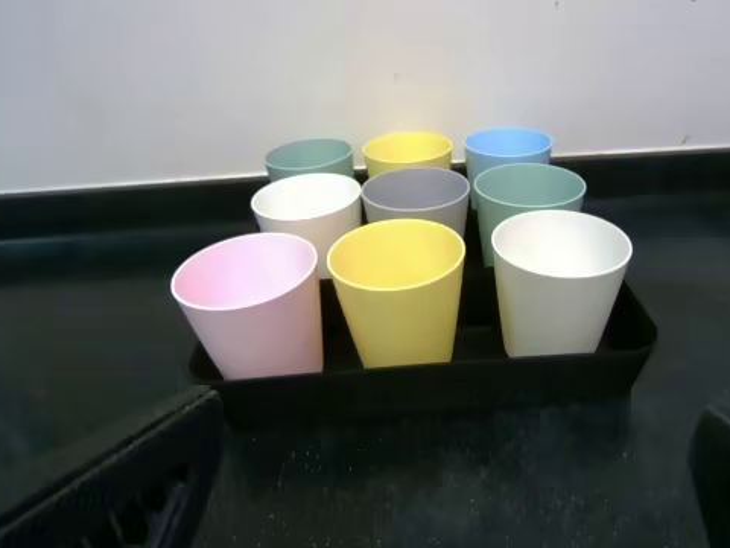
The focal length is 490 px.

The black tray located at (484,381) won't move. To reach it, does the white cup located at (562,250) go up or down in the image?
down
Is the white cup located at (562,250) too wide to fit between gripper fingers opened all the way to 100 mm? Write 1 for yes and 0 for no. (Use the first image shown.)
0
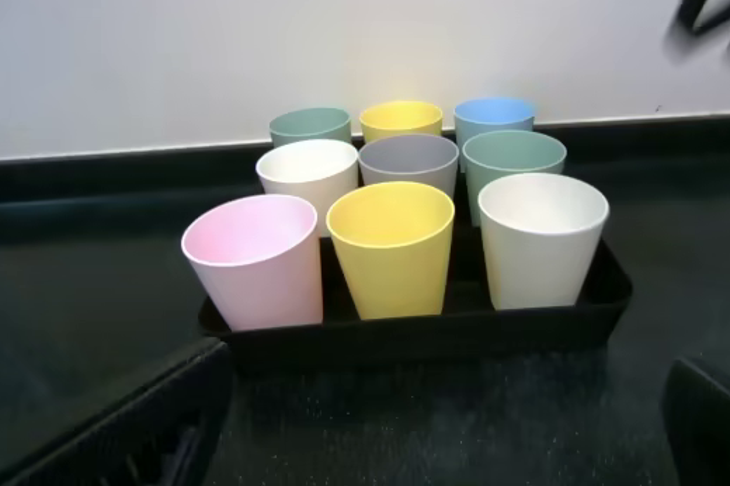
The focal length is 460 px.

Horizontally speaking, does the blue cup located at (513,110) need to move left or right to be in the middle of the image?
left
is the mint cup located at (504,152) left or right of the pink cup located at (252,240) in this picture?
right
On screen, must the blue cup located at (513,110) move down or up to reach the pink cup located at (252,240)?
down
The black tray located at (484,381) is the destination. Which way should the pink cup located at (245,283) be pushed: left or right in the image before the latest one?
right
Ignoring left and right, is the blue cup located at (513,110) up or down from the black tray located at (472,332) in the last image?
up
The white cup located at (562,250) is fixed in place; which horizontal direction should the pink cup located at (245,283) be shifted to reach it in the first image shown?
right
